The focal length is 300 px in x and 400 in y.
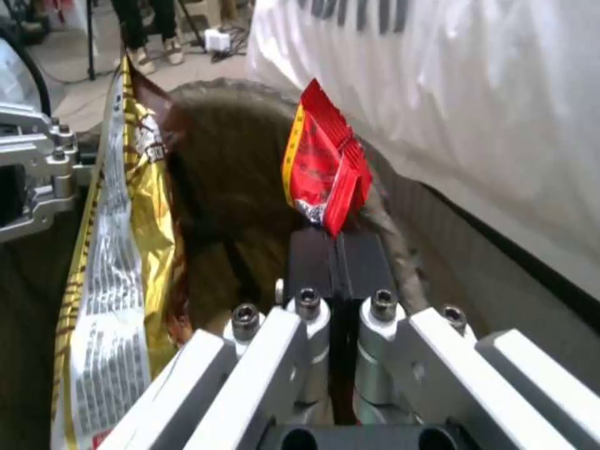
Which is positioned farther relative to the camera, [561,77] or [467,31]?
[467,31]

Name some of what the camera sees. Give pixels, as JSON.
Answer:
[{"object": "crumpled red foil wrapper", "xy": [325, 169]}]

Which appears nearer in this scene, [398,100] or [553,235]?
[553,235]

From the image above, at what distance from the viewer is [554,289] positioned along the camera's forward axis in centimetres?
41.5

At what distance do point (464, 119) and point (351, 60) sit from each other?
0.772ft

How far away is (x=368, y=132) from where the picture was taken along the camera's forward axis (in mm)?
565

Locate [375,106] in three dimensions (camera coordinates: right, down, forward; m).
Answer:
(0.126, -0.148, 0.514)

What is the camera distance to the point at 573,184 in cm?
29.3

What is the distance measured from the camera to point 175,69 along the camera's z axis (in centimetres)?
176.1

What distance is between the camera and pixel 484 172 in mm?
372

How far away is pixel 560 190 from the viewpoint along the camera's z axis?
0.999ft

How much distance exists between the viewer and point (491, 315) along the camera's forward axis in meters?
0.568

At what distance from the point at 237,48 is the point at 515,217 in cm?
188.9

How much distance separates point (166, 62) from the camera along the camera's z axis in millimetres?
1851

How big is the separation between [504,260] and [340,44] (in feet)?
1.318

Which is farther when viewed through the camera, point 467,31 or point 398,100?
point 398,100

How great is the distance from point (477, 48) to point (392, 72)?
13.5 cm

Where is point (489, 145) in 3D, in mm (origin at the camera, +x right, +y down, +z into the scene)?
(221, -69, 358)
